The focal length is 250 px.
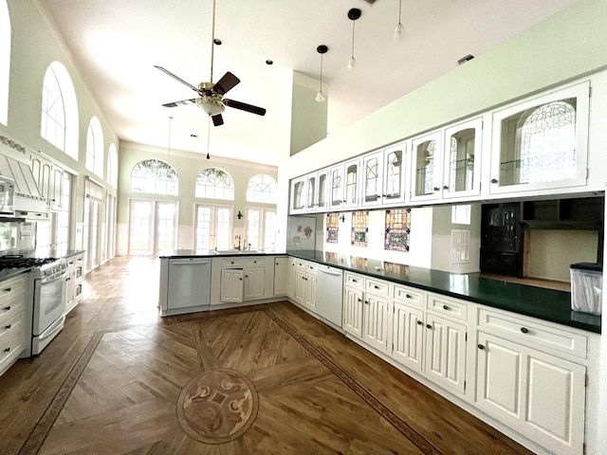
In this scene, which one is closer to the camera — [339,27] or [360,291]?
[360,291]

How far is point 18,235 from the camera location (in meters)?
3.27

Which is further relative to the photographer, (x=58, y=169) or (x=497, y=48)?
(x=58, y=169)

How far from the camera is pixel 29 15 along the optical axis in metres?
3.00

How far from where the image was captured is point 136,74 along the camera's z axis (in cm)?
477

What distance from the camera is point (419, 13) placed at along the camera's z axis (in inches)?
123

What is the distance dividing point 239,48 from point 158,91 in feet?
8.55

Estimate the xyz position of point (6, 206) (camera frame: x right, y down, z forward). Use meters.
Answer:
(-3.05, -0.22, 2.54)

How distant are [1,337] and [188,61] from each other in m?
4.42

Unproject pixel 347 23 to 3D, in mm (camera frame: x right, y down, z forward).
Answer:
(587, -2721, 3299)

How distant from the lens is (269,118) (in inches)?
260

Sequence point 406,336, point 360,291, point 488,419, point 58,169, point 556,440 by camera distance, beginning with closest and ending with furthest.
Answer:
point 556,440
point 488,419
point 406,336
point 360,291
point 58,169

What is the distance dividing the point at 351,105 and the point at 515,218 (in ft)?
14.5

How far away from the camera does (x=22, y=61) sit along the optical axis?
295 cm

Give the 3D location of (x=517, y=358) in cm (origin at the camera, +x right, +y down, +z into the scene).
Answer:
(132, 81, 153)

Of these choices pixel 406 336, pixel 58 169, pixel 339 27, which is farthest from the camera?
pixel 58 169

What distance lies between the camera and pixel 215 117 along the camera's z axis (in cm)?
342

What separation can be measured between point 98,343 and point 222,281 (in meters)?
1.61

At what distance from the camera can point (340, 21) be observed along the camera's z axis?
10.7ft

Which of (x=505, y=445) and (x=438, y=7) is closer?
(x=505, y=445)

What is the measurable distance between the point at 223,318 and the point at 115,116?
6706mm

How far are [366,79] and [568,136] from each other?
382cm

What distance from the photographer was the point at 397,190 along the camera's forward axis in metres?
2.68
